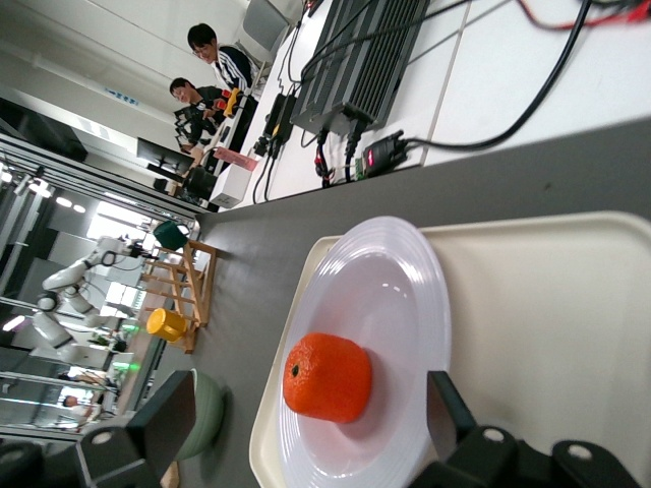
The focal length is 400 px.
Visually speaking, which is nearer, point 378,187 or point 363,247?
point 363,247

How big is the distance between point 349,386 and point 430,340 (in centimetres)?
9.5

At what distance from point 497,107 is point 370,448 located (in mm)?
281

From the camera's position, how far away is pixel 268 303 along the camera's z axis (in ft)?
1.97

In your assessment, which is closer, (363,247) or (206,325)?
(363,247)

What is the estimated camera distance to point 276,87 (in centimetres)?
123.1

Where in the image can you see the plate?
[397,286]

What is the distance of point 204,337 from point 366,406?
681mm

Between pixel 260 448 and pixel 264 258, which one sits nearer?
pixel 260 448

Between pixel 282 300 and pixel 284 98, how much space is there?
1.855 ft

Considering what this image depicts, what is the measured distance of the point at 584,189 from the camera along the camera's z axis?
21.5 cm

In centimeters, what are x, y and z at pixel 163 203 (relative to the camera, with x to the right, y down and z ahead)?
(-58.5, -14.7, 138.5)

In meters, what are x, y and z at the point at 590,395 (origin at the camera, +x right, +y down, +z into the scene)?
(0.118, 0.068, 0.176)

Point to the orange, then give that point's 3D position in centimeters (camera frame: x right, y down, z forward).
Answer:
(328, 376), at (-0.1, 9.6, 28.8)

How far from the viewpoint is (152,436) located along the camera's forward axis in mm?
118

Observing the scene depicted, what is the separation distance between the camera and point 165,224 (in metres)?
1.12

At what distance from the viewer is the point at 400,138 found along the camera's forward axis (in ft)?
1.45

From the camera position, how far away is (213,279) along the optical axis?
1058 mm

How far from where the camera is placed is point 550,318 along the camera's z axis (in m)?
0.20
